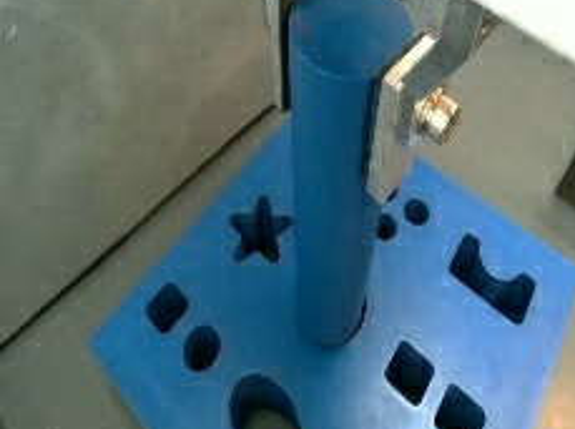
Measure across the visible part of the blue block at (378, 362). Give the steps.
Real size: about 24.5 cm
Edge pixels: (138, 286), (535, 413)
Apparent size = sqrt((535 - 138)^2 + (413 - 286)^2) = 417 px
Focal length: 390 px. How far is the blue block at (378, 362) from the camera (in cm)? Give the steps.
Depth = focal length * real size / apparent size = 390 * 24.5 / 417 = 22.9 cm
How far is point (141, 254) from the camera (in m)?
0.325
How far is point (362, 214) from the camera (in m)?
0.153
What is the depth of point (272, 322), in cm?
24.3
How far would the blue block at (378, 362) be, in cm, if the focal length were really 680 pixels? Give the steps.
Depth = focal length * real size / apparent size = 680 * 24.5 / 417 = 40.0 cm
